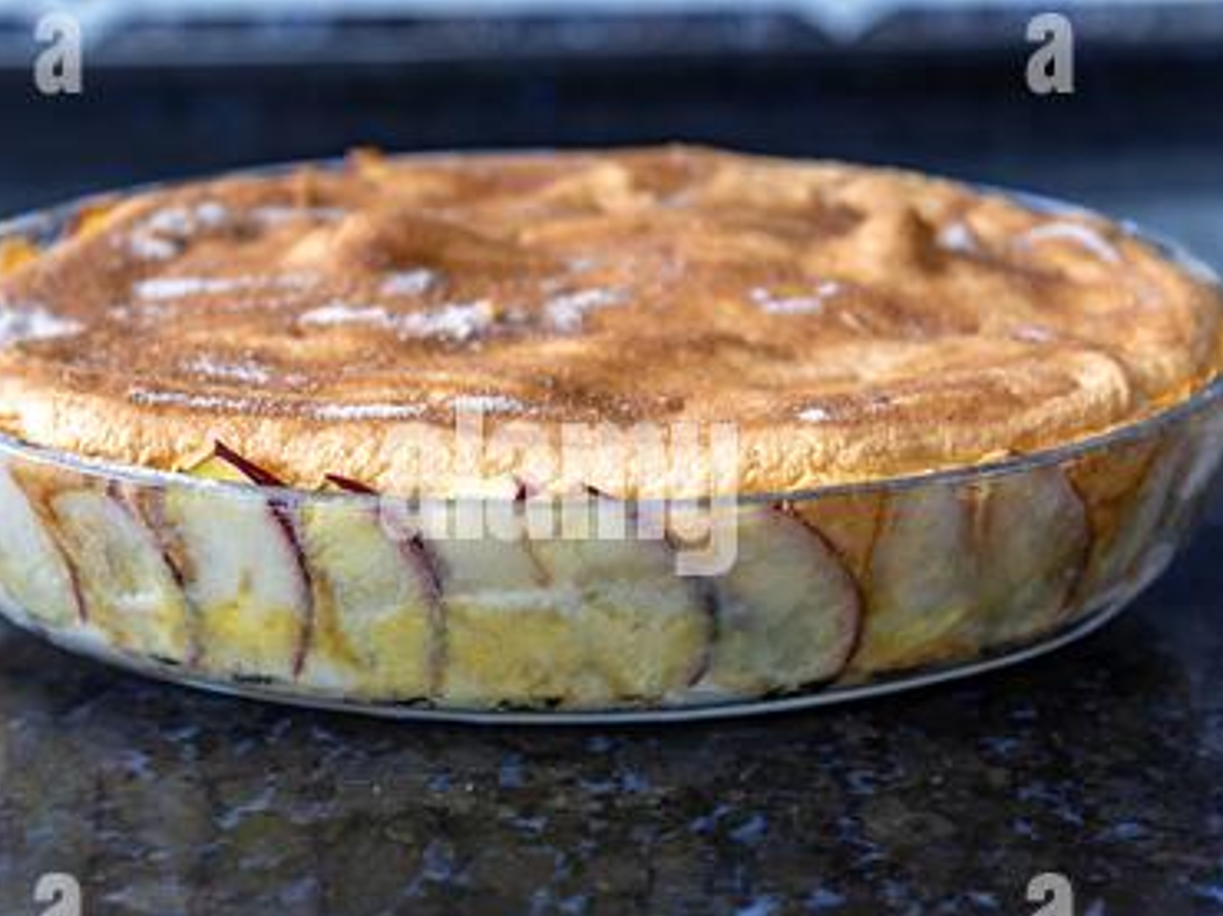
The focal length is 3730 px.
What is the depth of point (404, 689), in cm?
74.2
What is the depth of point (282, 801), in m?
0.74
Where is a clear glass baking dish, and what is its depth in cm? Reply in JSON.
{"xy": [540, 583], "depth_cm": 71.3}
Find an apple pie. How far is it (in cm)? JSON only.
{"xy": [560, 408], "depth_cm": 76.2}
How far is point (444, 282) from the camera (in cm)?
85.9
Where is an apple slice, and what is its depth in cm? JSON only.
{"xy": [236, 570], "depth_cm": 73.2}
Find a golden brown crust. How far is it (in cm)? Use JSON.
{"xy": [583, 319], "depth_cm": 83.1}
